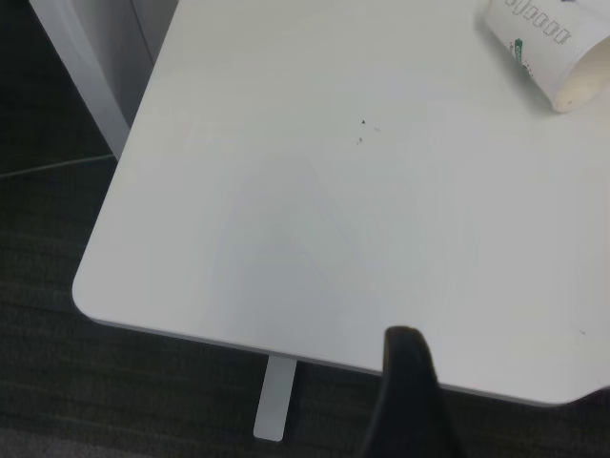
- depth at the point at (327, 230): 52 cm
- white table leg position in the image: (277, 395)
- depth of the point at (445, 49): 61 cm
